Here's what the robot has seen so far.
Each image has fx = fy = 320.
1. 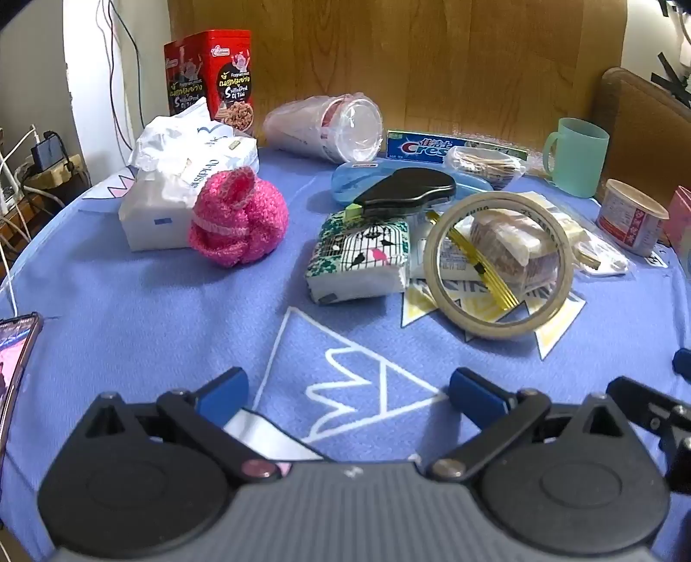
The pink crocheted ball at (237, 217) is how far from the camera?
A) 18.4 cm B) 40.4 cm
A)
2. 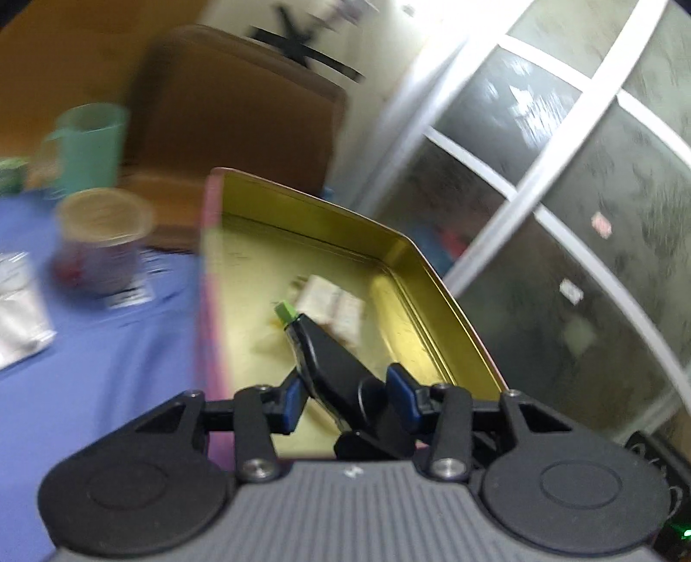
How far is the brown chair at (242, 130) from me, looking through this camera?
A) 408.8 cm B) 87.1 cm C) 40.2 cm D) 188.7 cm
C)
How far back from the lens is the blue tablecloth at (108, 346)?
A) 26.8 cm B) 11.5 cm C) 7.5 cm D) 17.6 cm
D)
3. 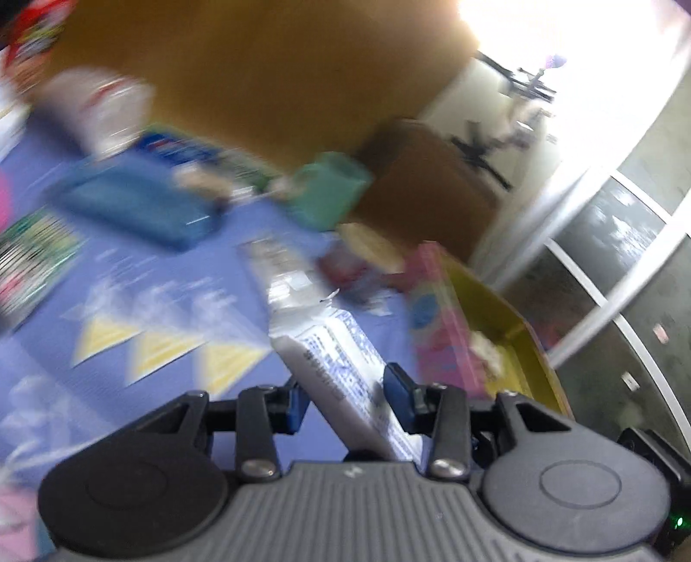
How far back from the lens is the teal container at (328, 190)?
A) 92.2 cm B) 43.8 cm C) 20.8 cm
B)
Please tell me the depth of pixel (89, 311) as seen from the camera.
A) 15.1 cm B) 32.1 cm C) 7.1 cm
A)
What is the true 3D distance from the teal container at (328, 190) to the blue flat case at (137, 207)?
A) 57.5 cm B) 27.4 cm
B)
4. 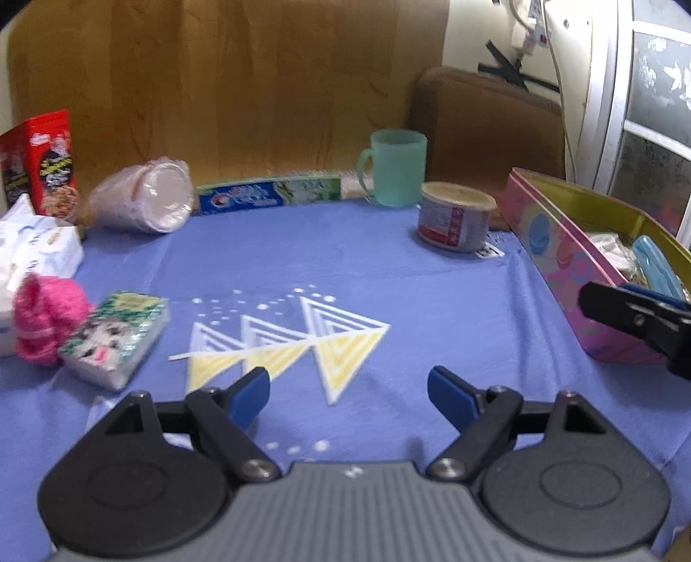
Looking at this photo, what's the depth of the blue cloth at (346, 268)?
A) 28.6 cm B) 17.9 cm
A)
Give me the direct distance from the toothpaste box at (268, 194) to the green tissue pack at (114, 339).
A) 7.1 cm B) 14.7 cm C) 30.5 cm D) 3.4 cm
C)
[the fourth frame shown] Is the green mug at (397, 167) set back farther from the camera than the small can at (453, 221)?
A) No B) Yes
B)
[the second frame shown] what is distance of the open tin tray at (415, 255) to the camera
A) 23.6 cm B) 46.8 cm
B)
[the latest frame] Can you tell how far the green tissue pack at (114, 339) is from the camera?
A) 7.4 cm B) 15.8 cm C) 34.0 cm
B)
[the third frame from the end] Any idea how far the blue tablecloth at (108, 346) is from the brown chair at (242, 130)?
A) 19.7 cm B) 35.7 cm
B)
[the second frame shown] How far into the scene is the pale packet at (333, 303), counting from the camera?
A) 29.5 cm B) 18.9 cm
A)
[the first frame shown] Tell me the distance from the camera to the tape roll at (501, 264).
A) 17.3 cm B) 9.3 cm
A)
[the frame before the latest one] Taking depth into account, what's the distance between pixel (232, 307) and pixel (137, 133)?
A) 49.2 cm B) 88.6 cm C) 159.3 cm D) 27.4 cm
D)
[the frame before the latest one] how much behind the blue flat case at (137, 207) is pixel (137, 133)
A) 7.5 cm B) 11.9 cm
A)
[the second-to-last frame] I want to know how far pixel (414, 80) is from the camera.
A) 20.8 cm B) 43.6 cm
B)
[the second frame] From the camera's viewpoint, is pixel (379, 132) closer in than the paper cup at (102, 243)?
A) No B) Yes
A)
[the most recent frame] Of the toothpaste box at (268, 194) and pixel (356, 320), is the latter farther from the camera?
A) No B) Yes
A)
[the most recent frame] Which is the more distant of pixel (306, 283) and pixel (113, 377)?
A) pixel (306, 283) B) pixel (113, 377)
A)
